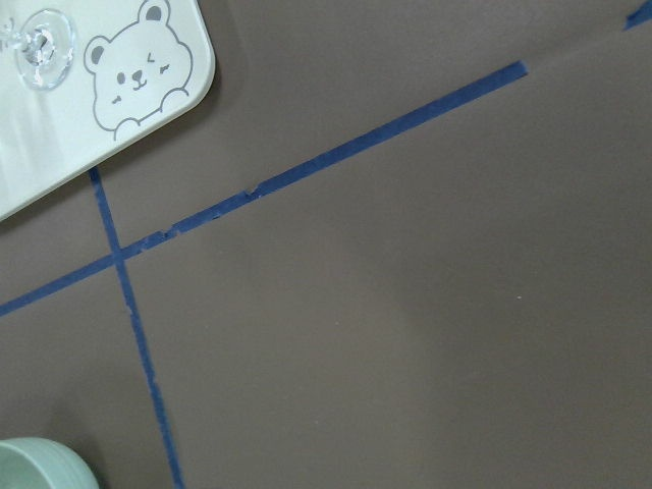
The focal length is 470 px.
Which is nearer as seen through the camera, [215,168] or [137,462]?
[215,168]

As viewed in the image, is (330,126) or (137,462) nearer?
(330,126)

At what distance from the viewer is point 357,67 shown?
1.015ft

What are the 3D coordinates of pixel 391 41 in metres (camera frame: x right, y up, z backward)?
(0.041, 0.129, -0.301)

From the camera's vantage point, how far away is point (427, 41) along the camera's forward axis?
293 millimetres

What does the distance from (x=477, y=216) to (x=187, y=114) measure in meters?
0.23

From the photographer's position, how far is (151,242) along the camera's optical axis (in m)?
0.37

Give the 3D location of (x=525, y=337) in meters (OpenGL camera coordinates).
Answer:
(0.115, -0.055, -0.274)

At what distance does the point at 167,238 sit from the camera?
36.5cm

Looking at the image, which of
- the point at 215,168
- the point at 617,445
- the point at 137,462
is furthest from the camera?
the point at 137,462

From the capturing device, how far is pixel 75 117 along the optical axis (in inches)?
15.64

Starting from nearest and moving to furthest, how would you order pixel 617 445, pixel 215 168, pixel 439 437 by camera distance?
pixel 617 445
pixel 439 437
pixel 215 168

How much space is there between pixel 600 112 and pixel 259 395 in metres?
0.28

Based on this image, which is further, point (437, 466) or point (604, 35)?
point (437, 466)

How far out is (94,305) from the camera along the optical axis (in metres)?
0.39

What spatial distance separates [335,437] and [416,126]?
0.691ft

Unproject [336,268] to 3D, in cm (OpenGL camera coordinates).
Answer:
(0.6, -1.7, -31.5)

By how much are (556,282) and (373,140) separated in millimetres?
140

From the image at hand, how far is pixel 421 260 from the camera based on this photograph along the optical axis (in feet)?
0.97

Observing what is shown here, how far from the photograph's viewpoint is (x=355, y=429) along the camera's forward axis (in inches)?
12.24

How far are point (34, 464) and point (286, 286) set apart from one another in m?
0.22

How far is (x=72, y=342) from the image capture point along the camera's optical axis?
1.319 ft

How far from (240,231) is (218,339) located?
0.08 m
